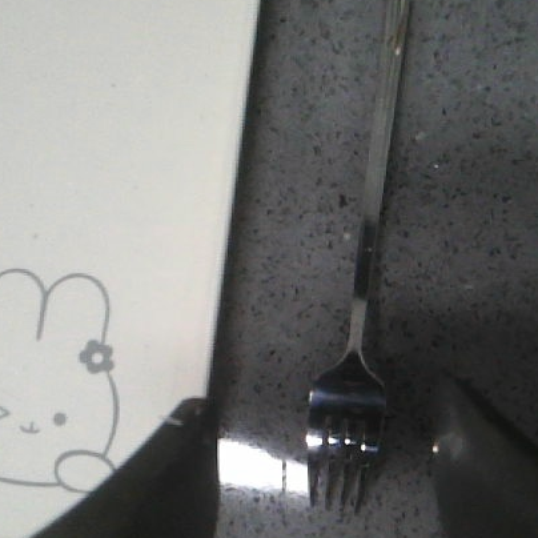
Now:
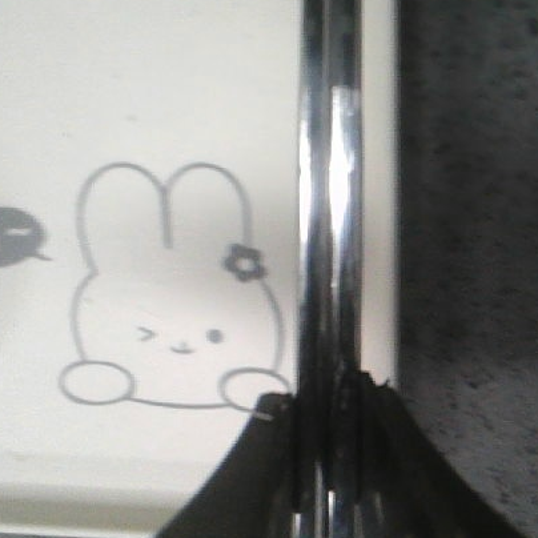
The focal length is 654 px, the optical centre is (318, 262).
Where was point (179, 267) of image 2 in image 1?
[44, 356]
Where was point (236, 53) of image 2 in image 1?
[120, 197]
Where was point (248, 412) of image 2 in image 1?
[75, 491]
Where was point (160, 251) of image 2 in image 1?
[31, 341]
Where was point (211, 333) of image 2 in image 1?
[57, 416]
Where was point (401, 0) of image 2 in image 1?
[245, 173]
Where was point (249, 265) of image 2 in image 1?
[100, 359]
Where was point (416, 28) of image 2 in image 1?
[254, 192]
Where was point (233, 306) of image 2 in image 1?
[82, 395]
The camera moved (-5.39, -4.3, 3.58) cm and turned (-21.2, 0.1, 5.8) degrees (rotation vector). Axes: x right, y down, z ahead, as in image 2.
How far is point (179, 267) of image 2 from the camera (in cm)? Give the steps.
Match in image 1: (44, 356)
Lens distortion: small
Without the rotation = (44, 356) rotated by (21.2, -0.1, -5.8) degrees = (39, 139)
Parallax in x = 39 - 179 = -140 px
Pixels from centre = 39 - 318 = -279 px
Depth = (focal length * move right - pixels from centre * move ahead) / parallax = (654 * (-5.39) - (-279) * 3.58) / (-140) = (-3525.06 - (-998.82)) / (-140) = -2526.24 / (-140) = 18.0 cm
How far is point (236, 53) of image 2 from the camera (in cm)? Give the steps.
Match in image 1: (120, 197)
Lens distortion: small
Without the rotation = (120, 197) rotated by (21.2, -0.1, -5.8) degrees = (78, -45)
Parallax in x = 78 - 236 = -158 px
Pixels from centre = 78 - 318 = -240 px
Depth = (focal length * move right - pixels from centre * move ahead) / parallax = (654 * (-5.39) - (-240) * 3.58) / (-158) = (-3525.06 - (-859.2)) / (-158) = -2665.86 / (-158) = 16.9 cm
